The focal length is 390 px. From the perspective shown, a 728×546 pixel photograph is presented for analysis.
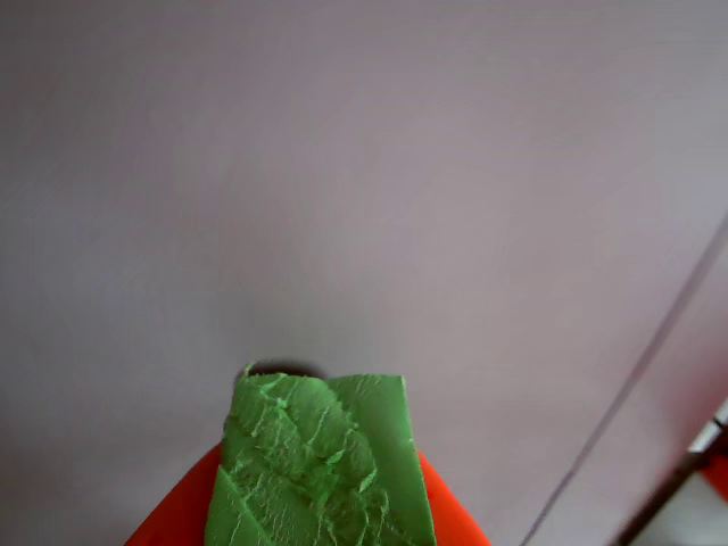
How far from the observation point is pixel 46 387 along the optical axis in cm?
11.6

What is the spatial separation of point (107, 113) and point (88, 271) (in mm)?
40

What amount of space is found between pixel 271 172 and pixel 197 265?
32mm

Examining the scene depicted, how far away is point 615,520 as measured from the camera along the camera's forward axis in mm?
163

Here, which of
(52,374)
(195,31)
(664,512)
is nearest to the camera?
(195,31)

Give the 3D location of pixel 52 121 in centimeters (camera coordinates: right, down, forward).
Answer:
(-6.8, -3.5, 8.7)

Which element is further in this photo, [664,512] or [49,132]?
[664,512]

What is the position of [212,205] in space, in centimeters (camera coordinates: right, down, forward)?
(-3.6, -1.8, 9.6)

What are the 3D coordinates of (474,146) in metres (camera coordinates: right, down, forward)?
(0.026, -0.031, 0.093)

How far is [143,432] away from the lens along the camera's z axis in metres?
0.12

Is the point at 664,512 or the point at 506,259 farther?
the point at 664,512

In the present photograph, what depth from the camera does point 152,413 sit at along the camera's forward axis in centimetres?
12.2

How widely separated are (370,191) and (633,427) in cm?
12.5

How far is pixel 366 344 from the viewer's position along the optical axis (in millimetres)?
115

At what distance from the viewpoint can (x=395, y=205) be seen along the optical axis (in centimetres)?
9.8

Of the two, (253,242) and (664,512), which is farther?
(664,512)

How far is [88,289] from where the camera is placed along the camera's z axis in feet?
0.34

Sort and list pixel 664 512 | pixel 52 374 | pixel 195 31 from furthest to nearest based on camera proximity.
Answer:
1. pixel 664 512
2. pixel 52 374
3. pixel 195 31

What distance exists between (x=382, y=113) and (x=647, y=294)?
0.09 m

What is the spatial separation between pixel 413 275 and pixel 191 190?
0.194ft

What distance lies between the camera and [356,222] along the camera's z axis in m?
0.10

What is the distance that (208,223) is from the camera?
0.320 ft

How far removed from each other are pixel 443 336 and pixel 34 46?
4.65 inches
